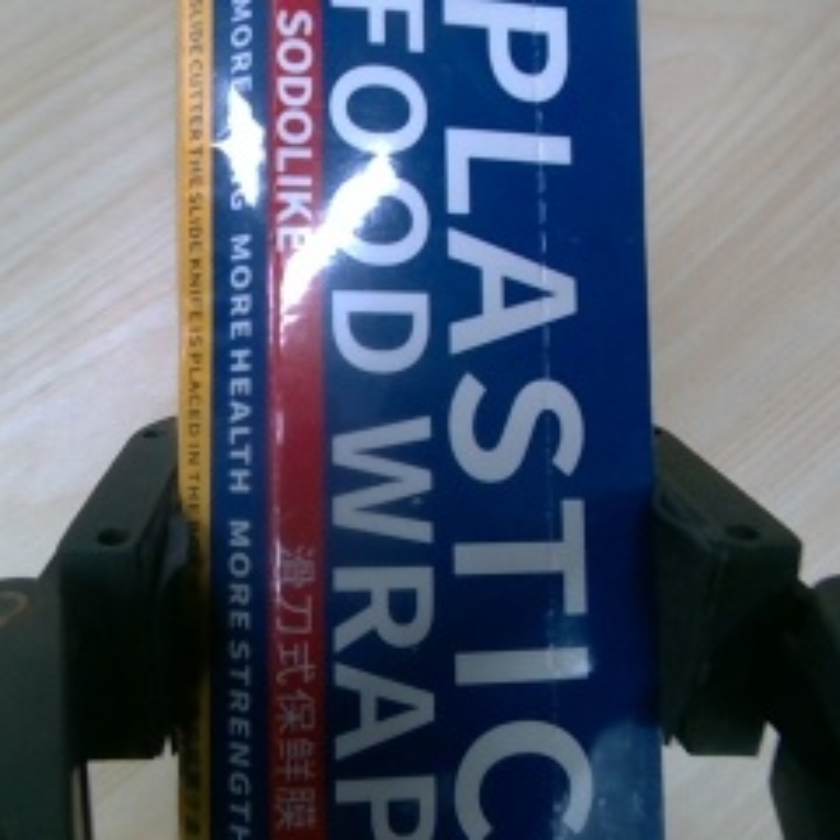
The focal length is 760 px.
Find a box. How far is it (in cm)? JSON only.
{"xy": [418, 404], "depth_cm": 7.9}
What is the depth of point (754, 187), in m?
0.177
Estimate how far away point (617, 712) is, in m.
0.079
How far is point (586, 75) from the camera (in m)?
0.083
